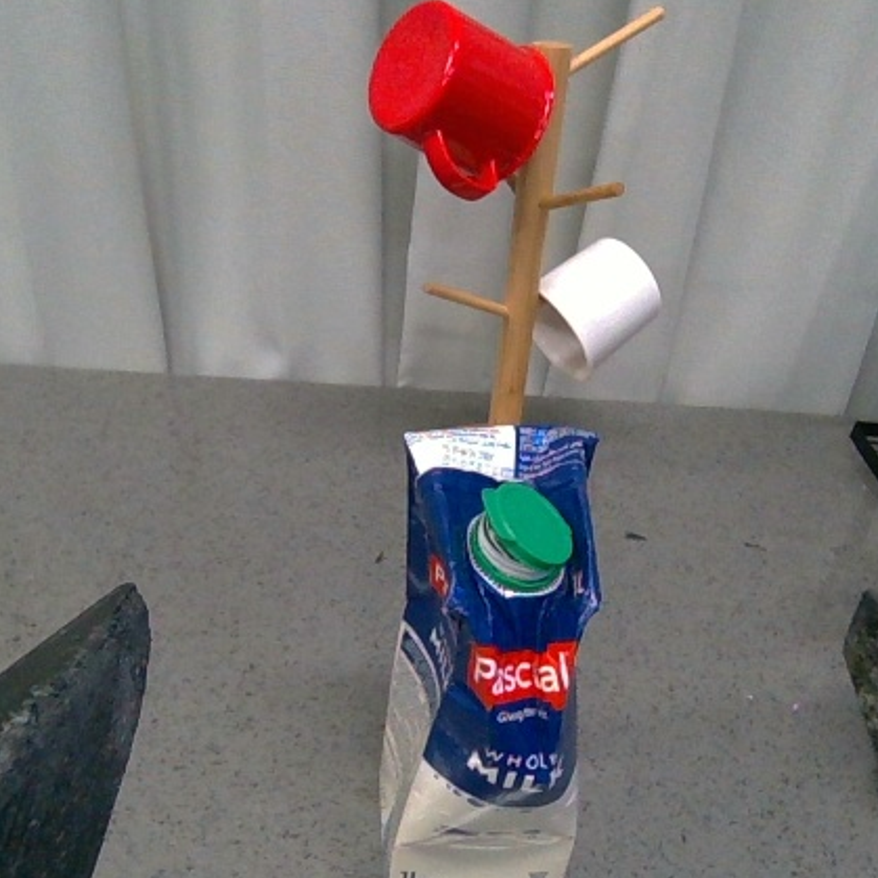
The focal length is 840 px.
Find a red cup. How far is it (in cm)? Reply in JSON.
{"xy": [464, 93], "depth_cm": 40.3}
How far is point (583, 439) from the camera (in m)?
0.278
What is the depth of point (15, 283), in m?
0.675
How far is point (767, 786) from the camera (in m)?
0.406
